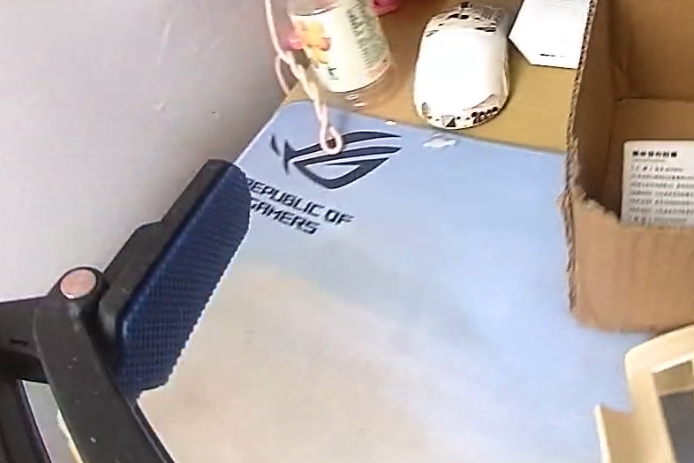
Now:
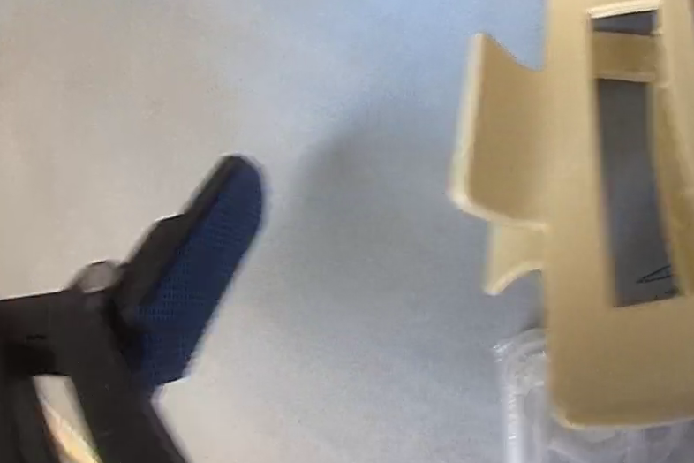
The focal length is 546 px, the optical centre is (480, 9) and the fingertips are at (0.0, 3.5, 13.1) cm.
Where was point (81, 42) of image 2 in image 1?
[285, 386]
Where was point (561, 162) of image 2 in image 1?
[655, 458]
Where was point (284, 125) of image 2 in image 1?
[460, 443]
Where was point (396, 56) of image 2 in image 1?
[529, 396]
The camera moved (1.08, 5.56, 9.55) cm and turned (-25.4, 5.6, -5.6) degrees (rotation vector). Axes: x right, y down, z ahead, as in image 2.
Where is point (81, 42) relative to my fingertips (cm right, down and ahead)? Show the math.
In image 1: (285, 386)
Lens distortion: too large to triangulate
Depth by eye ≈ 15.4 cm
Right of the camera ≈ -14.0 cm
Down from the camera ≈ 1.2 cm
Offset = (right, down, depth) − fingertips = (-14.0, 1.2, 15.4) − (0.0, 3.5, 13.1) = (-14.0, -2.3, 2.3) cm
Between the fingers? no
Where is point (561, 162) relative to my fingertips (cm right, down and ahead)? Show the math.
In image 1: (655, 458)
Lens distortion: too large to triangulate
Depth by eye ≈ 9.6 cm
Right of the camera = (x − centre x) × depth ÷ focal length = (561 − 480) × 9.6 ÷ 546 = 1.4 cm
Down from the camera = (y − centre y) × depth ÷ focal length = (162 − 9) × 9.6 ÷ 546 = 2.7 cm
Offset = (right, down, depth) − fingertips = (1.4, 2.7, 9.6) − (0.0, 3.5, 13.1) = (1.4, -0.8, -3.5) cm
Between the fingers? maybe
